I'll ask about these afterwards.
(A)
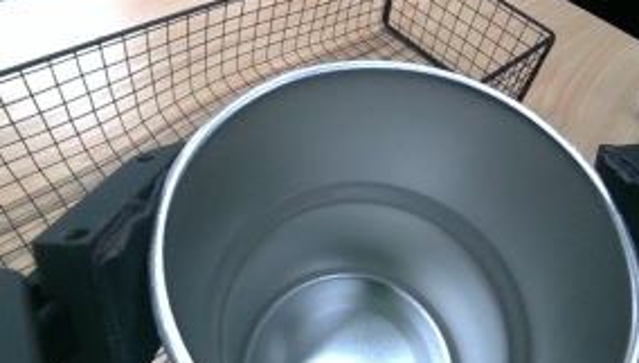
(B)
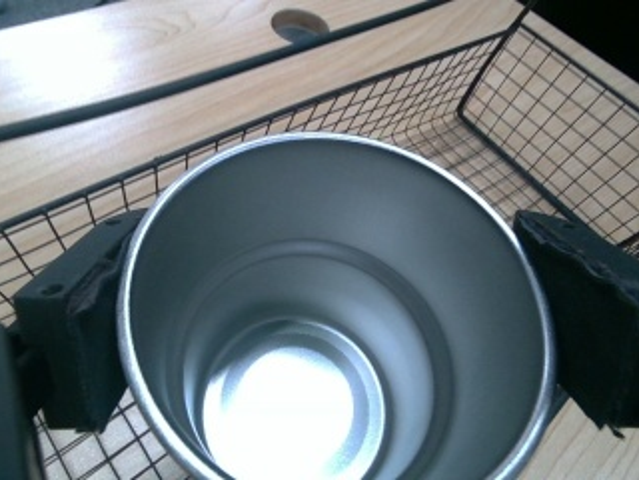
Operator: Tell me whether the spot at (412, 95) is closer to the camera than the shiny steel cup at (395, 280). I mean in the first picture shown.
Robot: yes
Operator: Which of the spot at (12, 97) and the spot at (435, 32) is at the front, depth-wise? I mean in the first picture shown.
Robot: the spot at (12, 97)
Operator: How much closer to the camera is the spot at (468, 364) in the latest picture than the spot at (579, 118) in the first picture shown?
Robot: 0.289 metres
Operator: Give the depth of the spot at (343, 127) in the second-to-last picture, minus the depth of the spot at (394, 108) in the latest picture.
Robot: -0.225 metres
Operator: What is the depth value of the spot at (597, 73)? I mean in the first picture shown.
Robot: 0.428 metres
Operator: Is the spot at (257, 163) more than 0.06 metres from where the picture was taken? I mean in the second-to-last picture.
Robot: yes
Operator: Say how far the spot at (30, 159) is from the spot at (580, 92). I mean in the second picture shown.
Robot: 0.434 metres
